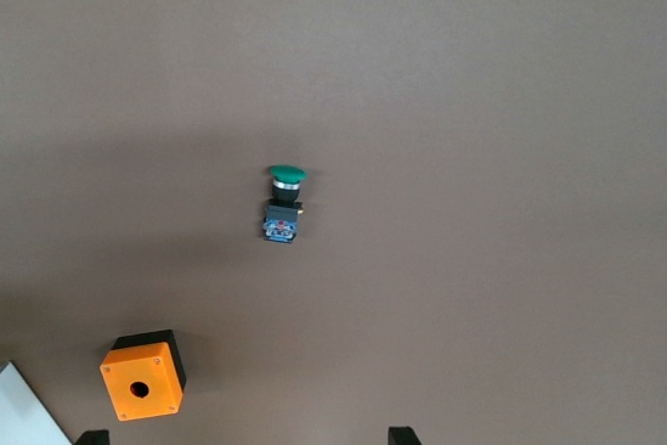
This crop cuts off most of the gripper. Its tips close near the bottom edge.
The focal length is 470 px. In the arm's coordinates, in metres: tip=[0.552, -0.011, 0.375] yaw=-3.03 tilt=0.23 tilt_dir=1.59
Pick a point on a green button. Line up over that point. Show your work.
Green button: pixel (287, 174)
Spot straight below the gripper: (274, 207)
Error right in the picture: about 0.014 m
Error up in the picture: about 0.036 m
Picture right, in the arm's axes = (cos(yaw), sin(yaw)) = (cos(-3.03), sin(-3.03)) = (-0.994, -0.111)
Picture up, in the arm's axes = (-sin(yaw), cos(yaw)) = (0.111, -0.994)
Move = error right * picture right + error up * picture up = 0.014 * (-0.994, -0.111) + 0.036 * (0.111, -0.994) = (-0.010, -0.037) m
Target = tip + move = (0.552, -0.011) + (-0.010, -0.037) = (0.542, -0.048) m
Length of the move = sqrt((-0.010)^2 + (-0.037)^2) = 0.038 m
Lined up already (within 0.02 m)? 0.038 >= 0.02, so no
